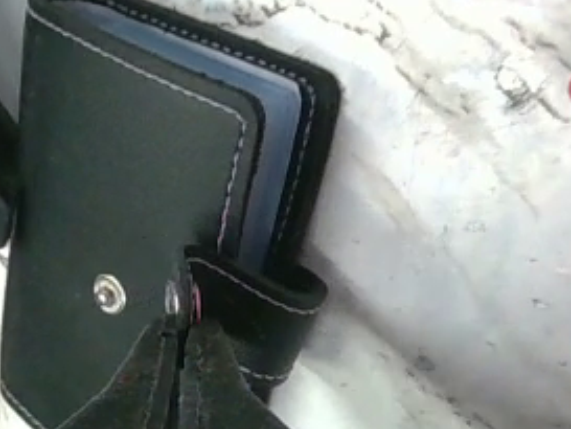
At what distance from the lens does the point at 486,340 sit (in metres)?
0.150

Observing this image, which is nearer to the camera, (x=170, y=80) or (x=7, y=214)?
(x=170, y=80)

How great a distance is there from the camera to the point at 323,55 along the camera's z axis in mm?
156

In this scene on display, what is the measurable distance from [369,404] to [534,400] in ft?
0.117

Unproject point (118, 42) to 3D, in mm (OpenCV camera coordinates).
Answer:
(-32, -33, 154)

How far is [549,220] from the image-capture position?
0.138m

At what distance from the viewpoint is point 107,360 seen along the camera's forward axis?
6.97 inches

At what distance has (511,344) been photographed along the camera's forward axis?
0.484 feet

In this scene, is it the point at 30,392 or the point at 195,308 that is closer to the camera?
the point at 195,308

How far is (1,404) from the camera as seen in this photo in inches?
10.43

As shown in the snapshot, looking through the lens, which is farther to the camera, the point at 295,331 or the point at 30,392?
the point at 30,392

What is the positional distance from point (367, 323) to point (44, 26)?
0.289ft

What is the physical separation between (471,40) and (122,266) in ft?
0.264

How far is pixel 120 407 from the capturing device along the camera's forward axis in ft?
0.324

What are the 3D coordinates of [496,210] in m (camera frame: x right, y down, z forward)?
(0.036, -0.001, 0.143)

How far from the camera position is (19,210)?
18.1cm

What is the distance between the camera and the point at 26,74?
171 mm

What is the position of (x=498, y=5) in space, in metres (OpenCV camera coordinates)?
(0.034, -0.033, 0.134)

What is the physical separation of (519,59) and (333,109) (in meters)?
0.035

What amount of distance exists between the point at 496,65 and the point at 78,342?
0.348 feet

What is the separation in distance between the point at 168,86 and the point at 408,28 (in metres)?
0.044
